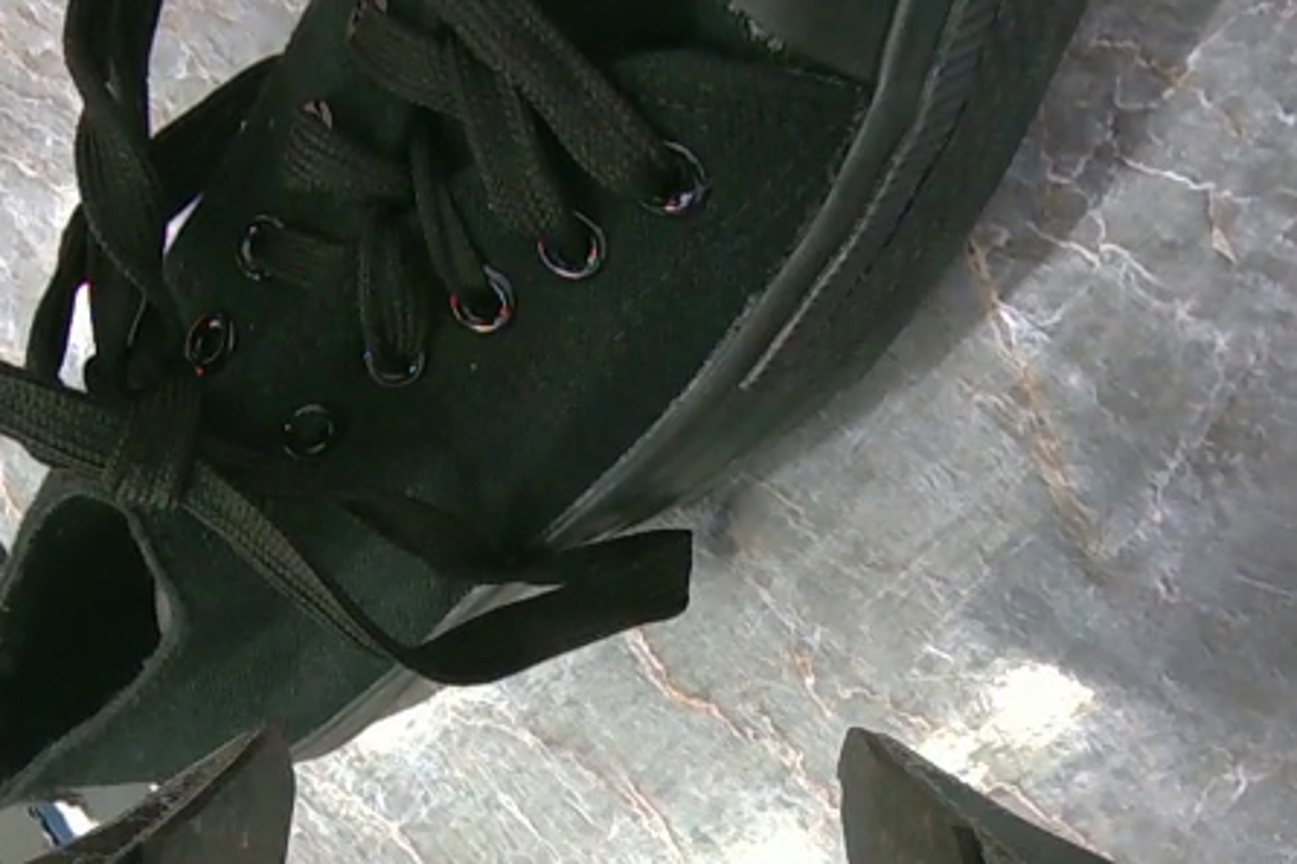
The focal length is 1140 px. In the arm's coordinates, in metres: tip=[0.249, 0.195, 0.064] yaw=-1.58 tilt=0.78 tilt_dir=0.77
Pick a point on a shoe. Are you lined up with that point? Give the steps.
Shoe: pixel (588, 184)
Going straight down, the gripper lands at: (753, 635)
Gap right in the image ~ -0.004 m
Gap up in the image ~ 0.071 m
Image right, in the arm's axes = (cos(yaw), sin(yaw)) = (cos(-1.58), sin(-1.58)) = (-0.009, -1.000)
Image up, in the arm's axes = (-sin(yaw), cos(yaw)) = (1.000, -0.009)
Move = gap right * image right + gap up * image up = -0.004 * (-0.009, -1.000) + 0.071 * (1.000, -0.009) = (0.071, 0.003) m
New position = tip + move = (0.249, 0.195) + (0.071, 0.003) = (0.320, 0.198) m
Distance to move = sqrt(0.071**2 + 0.003**2) = 0.071 m
Lined up (within 0.02 m)? 0.071 >= 0.02, so no
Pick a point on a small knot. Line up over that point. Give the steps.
Small knot: pixel (149, 469)
Going straight down, the gripper lands at: (753, 635)
Gap right in the image ~ -0.052 m
Gap up in the image ~ 0.037 m
Image right, in the arm's axes = (cos(yaw), sin(yaw)) = (cos(-1.58), sin(-1.58)) = (-0.009, -1.000)
Image up, in the arm's axes = (-sin(yaw), cos(yaw)) = (1.000, -0.009)
Move = gap right * image right + gap up * image up = -0.052 * (-0.009, -1.000) + 0.037 * (1.000, -0.009) = (0.037, 0.052) m
New position = tip + move = (0.249, 0.195) + (0.037, 0.052) = (0.286, 0.247) m
Distance to move = sqrt(0.037**2 + 0.052**2) = 0.064 m
Lined up already (within 0.02 m)? 0.064 >= 0.02, so no
